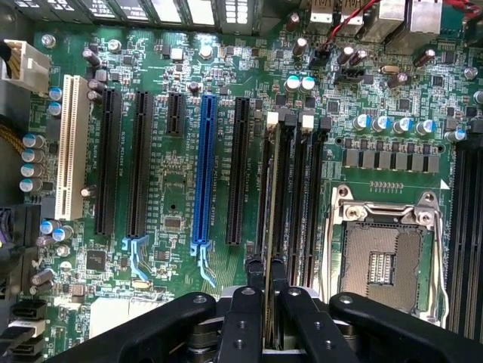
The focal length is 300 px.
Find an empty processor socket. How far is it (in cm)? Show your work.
Position in the image: (381, 261)
Opposite edges: (344, 263), (416, 269)
Apparent size = sqrt((416 - 344)**2 + (269 - 263)**2) = 72 px
Actual size ~ 4.7 cm
Depth = focal length * actual size / apparent size = 300 * 4.7 / 72 = 19.6 cm
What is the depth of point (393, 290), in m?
0.188
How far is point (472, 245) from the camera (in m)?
0.185
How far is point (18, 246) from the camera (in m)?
0.168
